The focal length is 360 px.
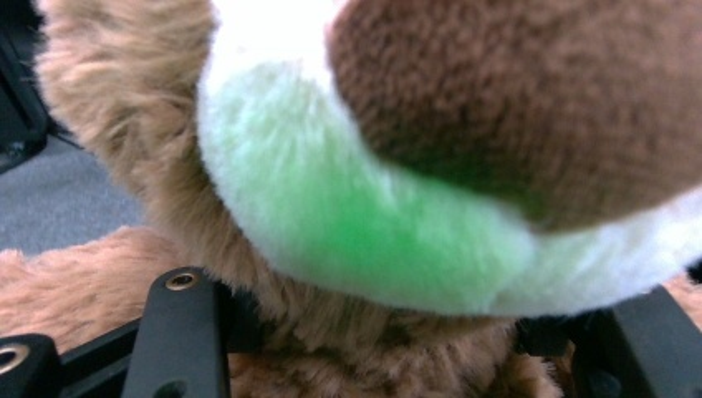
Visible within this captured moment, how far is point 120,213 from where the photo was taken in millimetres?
1251

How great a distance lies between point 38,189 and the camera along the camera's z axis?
1283 millimetres

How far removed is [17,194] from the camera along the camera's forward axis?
125.5 cm

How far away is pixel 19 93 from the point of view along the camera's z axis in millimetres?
1289

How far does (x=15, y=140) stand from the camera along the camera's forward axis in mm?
1339

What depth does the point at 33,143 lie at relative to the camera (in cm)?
139.2

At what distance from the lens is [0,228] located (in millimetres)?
1153

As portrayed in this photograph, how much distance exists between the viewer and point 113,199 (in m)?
1.293
